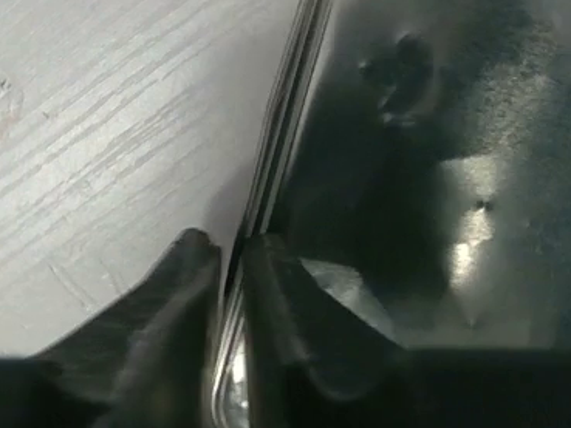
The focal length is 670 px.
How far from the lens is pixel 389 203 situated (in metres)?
0.155

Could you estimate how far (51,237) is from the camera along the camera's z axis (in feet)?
0.522

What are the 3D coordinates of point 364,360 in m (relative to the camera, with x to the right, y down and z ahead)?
(0.009, 0.016, 0.077)

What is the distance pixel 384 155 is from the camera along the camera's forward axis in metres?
0.152

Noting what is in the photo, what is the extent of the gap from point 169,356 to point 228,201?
8.0 centimetres

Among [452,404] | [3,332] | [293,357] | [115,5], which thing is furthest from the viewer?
[3,332]

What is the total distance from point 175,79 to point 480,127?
0.068m

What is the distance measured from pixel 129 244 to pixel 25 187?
0.092 ft

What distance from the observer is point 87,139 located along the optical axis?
0.498 feet

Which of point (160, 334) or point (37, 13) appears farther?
point (37, 13)

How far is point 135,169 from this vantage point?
154mm

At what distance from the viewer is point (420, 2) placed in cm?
14.2

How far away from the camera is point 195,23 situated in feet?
0.472

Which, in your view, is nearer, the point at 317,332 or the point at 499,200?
the point at 317,332

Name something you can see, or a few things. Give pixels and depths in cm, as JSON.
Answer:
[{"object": "shiny metal lid", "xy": [553, 98], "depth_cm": 14.8}]

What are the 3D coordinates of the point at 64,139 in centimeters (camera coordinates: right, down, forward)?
(-5.1, -1.7, 15.2)

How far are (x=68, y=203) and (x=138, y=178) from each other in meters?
0.018

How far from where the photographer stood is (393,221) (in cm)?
15.6
